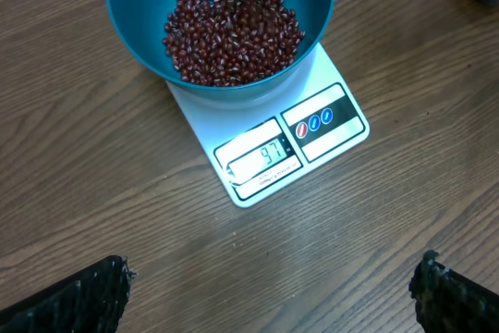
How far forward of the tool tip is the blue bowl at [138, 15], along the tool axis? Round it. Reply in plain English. 8 inches forward.
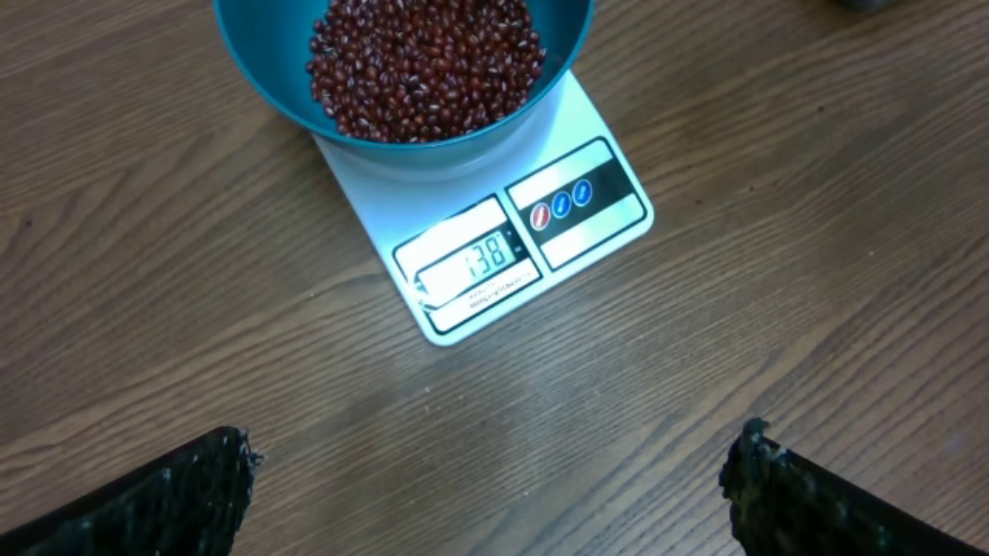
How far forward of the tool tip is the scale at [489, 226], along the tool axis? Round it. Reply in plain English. 8 inches forward.
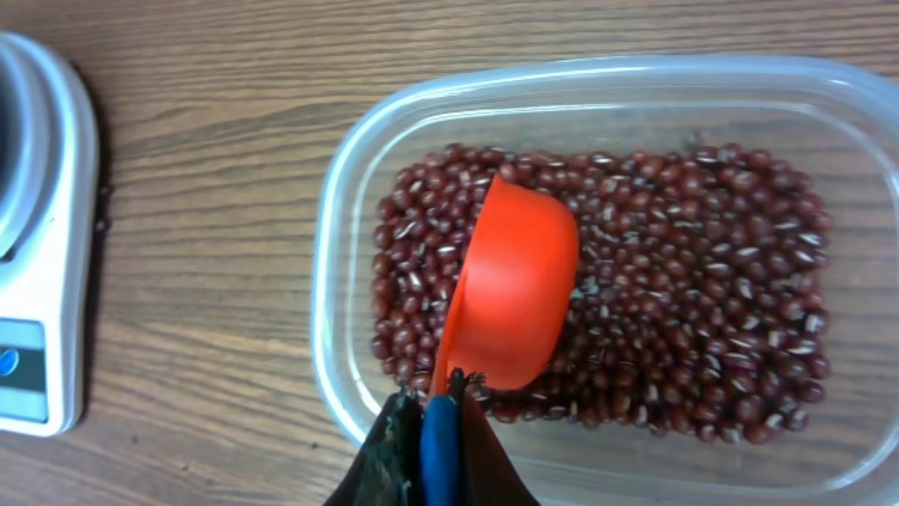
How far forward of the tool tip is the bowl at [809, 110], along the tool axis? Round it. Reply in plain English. 4 inches forward.
